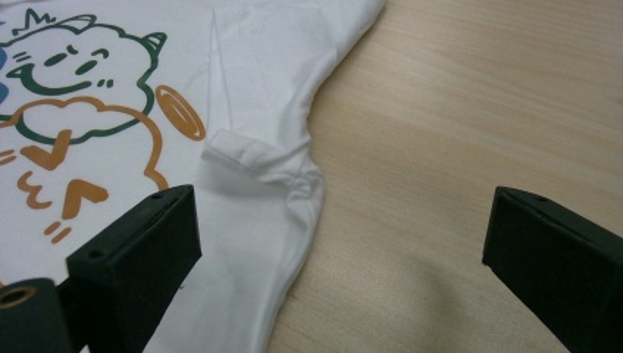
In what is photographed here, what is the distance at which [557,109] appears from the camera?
0.531 feet

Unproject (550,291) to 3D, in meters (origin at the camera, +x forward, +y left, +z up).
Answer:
(0.071, -0.053, -0.026)

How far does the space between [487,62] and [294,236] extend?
0.495ft

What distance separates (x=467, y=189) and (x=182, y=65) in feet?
0.511

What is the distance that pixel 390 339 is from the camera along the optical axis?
105 millimetres

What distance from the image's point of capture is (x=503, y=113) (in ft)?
0.525

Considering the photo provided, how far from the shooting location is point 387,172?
140 mm

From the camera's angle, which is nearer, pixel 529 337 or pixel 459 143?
pixel 529 337

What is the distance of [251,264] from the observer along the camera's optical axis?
0.116m

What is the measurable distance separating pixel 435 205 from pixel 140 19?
0.200 metres

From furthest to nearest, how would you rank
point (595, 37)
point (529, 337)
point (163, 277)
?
point (595, 37), point (529, 337), point (163, 277)

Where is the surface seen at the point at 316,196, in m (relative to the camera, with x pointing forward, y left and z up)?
(0.129, -0.002, -0.008)

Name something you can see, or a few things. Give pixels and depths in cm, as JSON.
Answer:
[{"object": "rolled sleeve cuff", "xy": [237, 152], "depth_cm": 12.3}]

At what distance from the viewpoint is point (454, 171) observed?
0.141 metres

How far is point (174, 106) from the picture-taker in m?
0.156

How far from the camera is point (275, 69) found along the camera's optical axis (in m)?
0.169

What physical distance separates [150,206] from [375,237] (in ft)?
0.268

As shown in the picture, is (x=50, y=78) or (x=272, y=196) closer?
(x=272, y=196)
